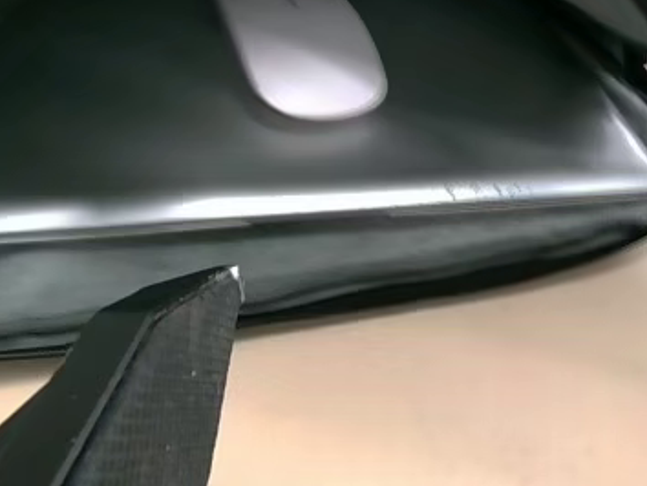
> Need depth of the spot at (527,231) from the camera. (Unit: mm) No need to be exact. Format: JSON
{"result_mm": 267}
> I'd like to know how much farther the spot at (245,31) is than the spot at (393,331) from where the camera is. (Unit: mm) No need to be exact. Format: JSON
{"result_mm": 48}
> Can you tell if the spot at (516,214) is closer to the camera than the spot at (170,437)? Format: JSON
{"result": false}
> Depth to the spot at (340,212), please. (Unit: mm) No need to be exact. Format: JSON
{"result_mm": 249}
